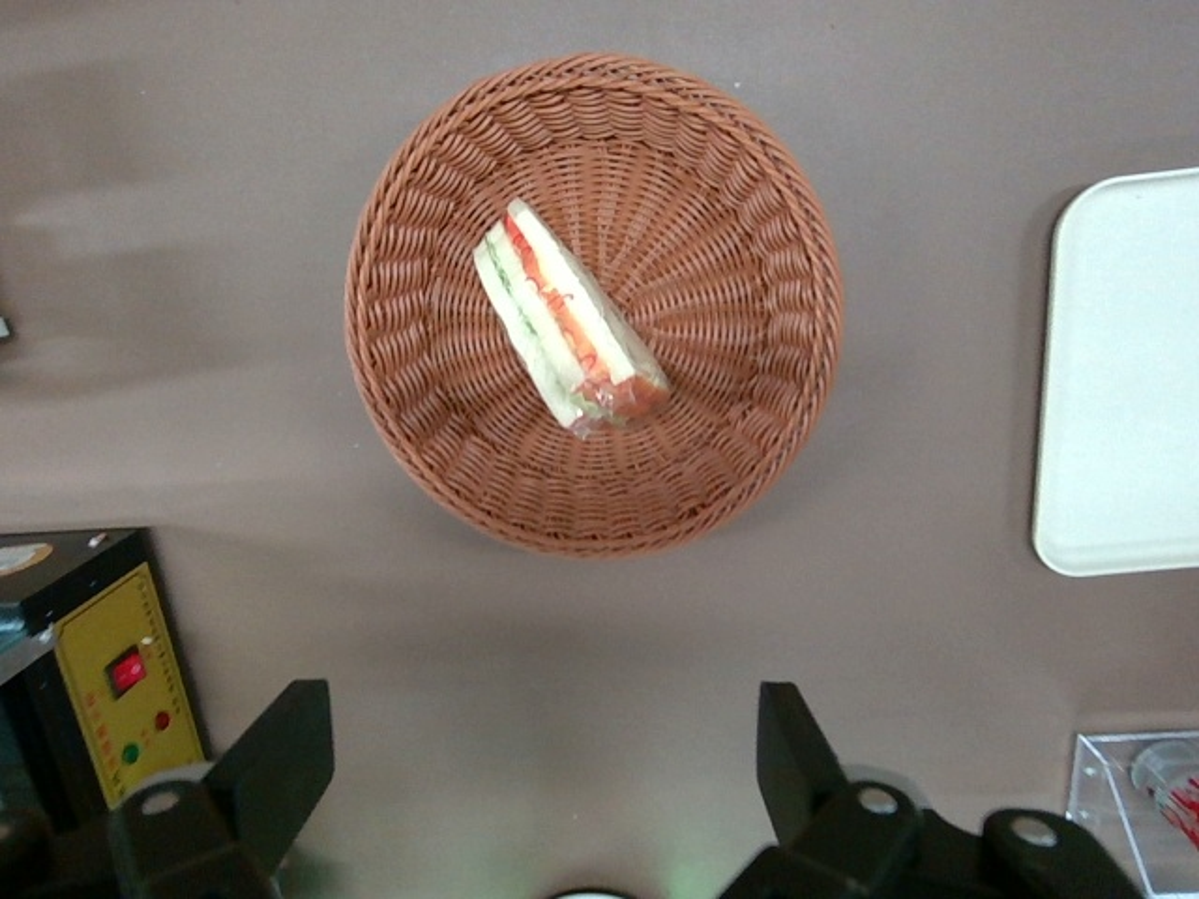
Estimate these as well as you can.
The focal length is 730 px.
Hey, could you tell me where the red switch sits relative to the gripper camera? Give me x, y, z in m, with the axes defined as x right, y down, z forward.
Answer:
(-0.336, 0.147, 0.511)
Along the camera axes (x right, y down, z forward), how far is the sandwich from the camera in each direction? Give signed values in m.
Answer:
(-0.022, -0.073, 0.378)
